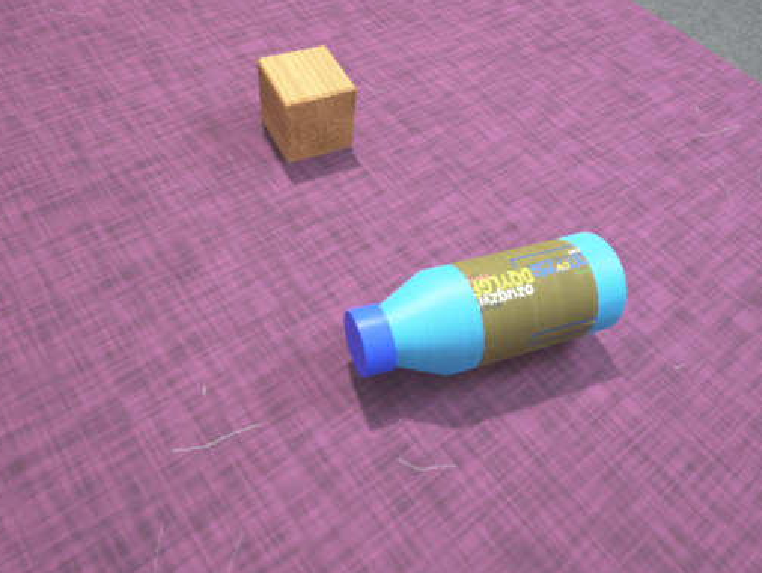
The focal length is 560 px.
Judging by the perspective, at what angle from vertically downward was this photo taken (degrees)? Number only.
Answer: 36
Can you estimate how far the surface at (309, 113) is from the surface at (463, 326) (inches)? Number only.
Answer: 6.1
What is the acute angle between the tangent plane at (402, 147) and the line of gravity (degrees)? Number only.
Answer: 90
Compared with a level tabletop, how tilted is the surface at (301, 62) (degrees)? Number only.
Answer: 0
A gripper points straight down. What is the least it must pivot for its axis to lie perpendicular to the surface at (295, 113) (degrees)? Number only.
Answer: 90
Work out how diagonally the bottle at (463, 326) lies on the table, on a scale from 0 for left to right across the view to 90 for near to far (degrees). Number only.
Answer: 20
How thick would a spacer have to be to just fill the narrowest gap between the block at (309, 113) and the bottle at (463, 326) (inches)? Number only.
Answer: 4.6
